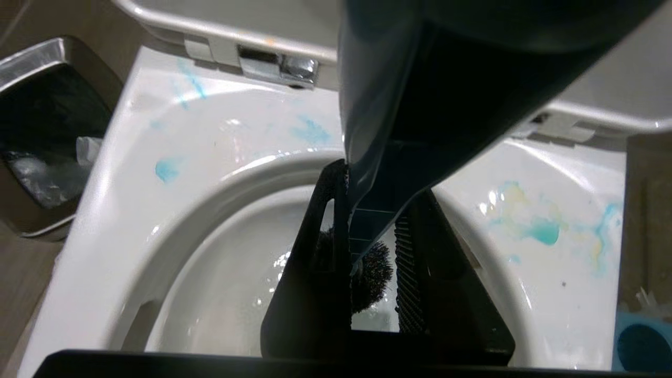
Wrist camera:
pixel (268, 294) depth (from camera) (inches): 14
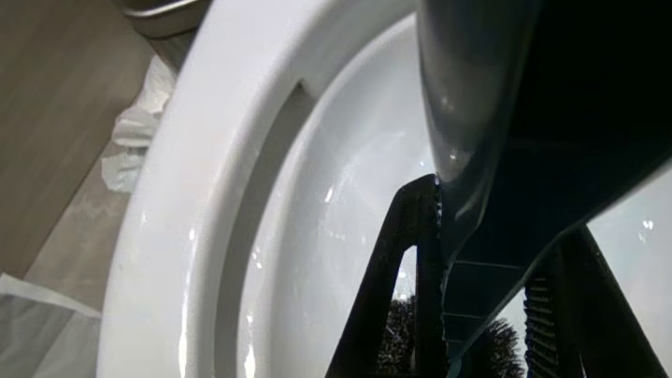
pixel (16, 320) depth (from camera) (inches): 29
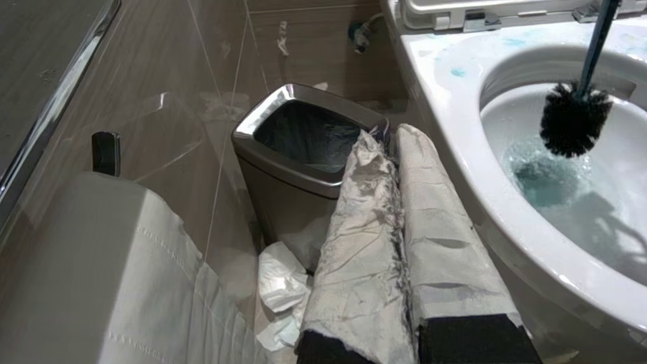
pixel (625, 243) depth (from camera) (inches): 23
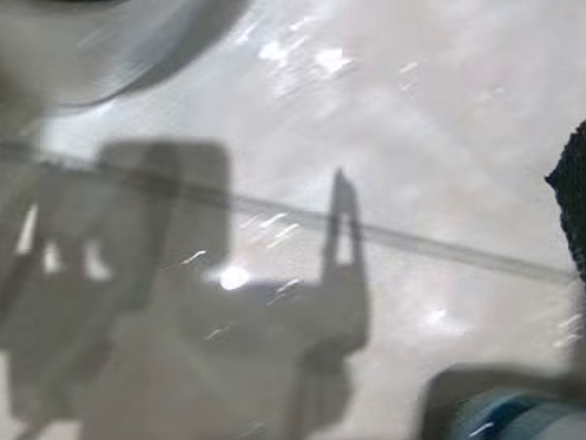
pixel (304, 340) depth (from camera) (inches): 11
